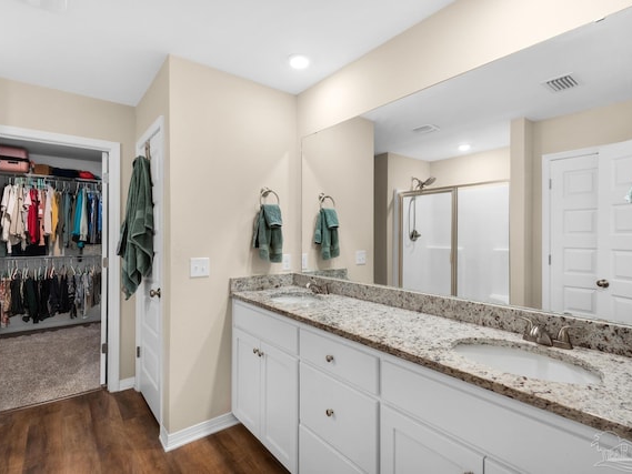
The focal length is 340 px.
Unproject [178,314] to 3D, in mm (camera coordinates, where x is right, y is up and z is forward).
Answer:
(-830, -467, 2024)

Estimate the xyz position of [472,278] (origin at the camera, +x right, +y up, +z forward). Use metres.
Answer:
(0.73, -0.19, 1.62)

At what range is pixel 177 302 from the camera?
2020 millimetres

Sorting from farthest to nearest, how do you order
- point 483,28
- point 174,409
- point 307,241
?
point 307,241
point 174,409
point 483,28

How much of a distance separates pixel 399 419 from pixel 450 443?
7.4 inches

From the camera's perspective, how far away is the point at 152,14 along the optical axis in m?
1.66

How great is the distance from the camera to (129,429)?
219cm

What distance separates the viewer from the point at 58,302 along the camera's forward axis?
4.18 meters

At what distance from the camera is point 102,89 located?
2.44 m

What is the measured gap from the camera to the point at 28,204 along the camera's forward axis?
149 inches

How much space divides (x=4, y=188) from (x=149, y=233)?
271cm

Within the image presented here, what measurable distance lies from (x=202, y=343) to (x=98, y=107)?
2.01 metres

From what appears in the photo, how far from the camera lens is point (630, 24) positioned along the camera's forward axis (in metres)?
1.17

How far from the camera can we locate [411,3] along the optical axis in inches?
63.4

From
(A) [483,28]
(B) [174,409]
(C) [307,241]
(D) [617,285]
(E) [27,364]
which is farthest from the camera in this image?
(E) [27,364]

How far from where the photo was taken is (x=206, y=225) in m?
2.13

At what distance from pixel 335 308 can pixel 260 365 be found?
558 millimetres

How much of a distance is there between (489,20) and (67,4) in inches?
75.0

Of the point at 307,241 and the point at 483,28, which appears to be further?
the point at 307,241

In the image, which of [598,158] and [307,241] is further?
[307,241]

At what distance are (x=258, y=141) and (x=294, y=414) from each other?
172 cm

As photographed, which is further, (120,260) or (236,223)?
(120,260)

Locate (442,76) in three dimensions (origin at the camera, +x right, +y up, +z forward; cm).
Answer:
(61, 78, 167)
